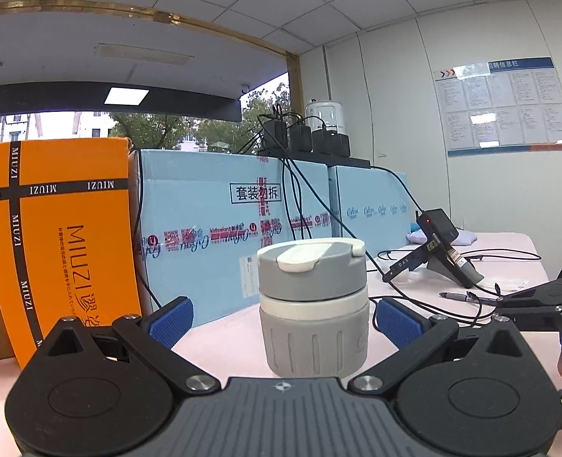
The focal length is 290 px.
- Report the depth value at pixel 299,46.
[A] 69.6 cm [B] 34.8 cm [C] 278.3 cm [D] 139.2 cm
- [C] 278.3 cm
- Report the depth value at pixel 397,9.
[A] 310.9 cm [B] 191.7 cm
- [B] 191.7 cm
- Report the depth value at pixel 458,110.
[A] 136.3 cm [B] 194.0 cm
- [B] 194.0 cm
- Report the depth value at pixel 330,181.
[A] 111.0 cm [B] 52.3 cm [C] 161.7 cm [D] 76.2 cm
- [D] 76.2 cm
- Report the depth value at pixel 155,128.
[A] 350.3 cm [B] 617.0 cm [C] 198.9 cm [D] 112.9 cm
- [A] 350.3 cm
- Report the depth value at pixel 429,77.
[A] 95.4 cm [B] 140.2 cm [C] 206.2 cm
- [C] 206.2 cm
